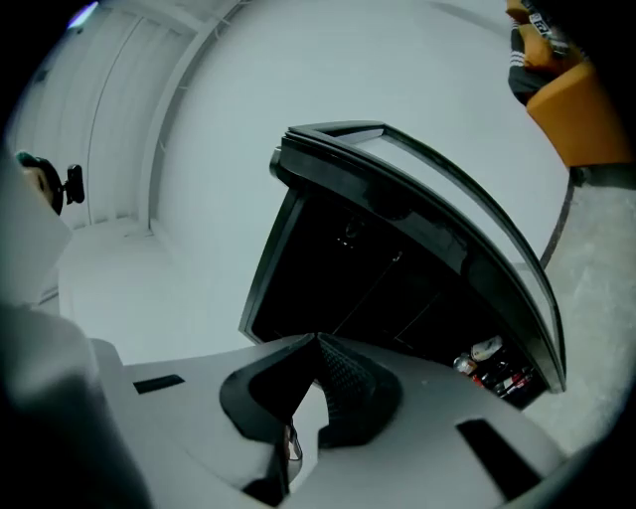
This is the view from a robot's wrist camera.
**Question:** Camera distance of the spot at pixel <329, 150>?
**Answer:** 11.7 cm

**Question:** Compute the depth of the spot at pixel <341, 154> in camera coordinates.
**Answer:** 11.5 cm

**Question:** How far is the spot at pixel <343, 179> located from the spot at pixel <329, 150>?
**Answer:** 2.9 cm

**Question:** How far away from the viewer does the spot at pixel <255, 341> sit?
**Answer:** 29.7 cm

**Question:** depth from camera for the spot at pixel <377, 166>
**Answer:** 10.9 cm

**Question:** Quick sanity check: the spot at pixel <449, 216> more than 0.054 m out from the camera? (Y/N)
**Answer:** Y

